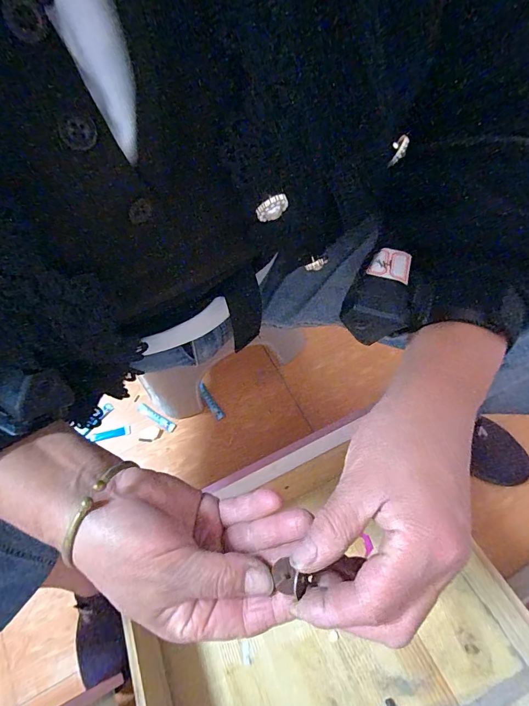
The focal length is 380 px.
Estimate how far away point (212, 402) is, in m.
0.700
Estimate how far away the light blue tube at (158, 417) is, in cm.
72.7
